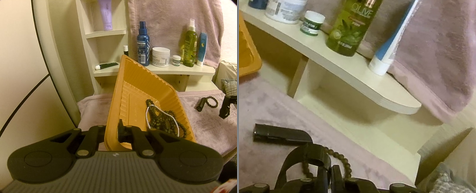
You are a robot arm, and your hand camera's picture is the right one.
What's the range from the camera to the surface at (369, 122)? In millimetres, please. 373 millimetres
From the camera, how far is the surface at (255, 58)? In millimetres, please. 283 millimetres
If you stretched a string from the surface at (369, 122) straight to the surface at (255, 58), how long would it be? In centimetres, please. 22 centimetres
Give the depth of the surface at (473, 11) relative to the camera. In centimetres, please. 24 centimetres
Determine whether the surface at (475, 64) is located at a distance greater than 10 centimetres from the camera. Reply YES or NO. YES
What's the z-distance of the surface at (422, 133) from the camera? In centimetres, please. 35 centimetres
